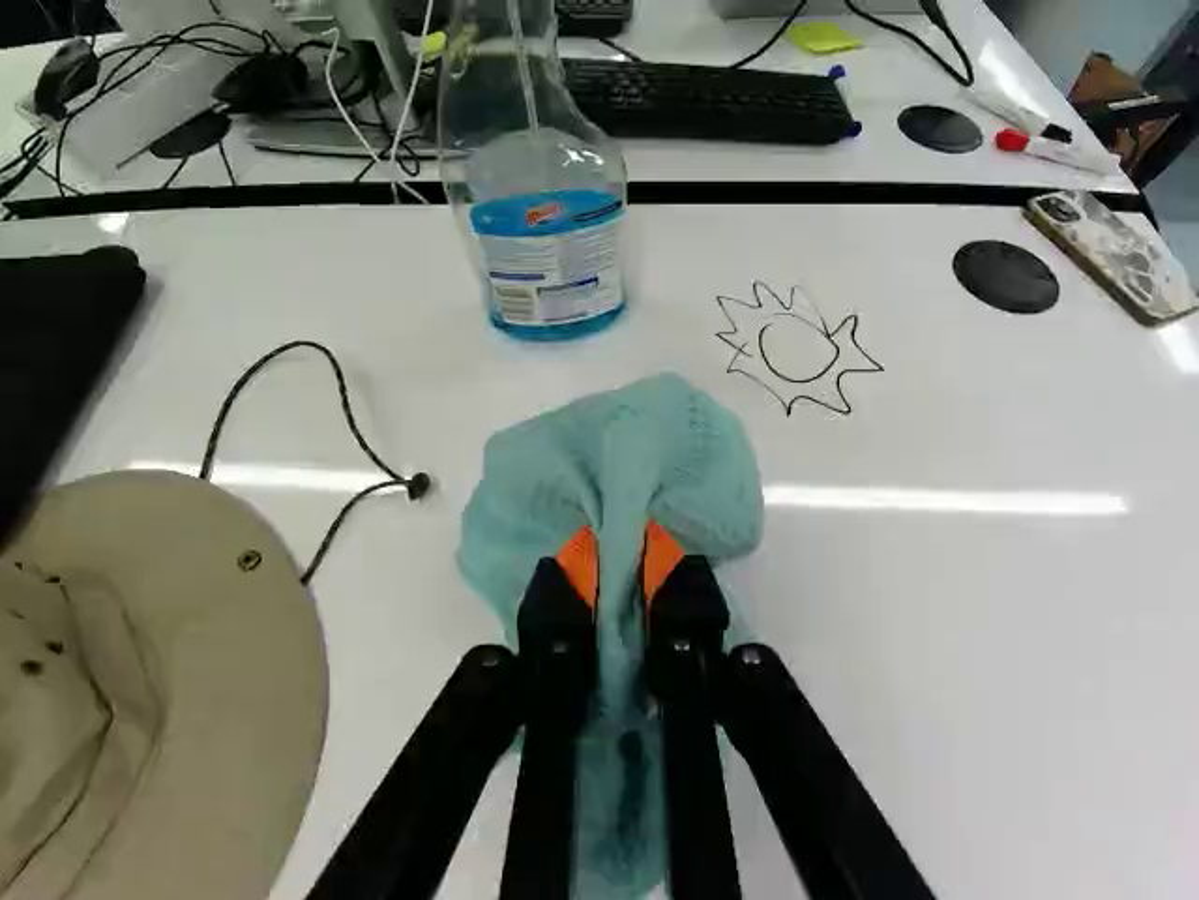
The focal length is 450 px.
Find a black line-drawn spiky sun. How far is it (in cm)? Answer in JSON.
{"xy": [797, 347], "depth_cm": 35.6}
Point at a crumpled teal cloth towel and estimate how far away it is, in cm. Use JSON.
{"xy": [617, 450], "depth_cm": 15.6}
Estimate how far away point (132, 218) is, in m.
0.429
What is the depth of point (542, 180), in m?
0.251
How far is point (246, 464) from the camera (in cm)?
31.2
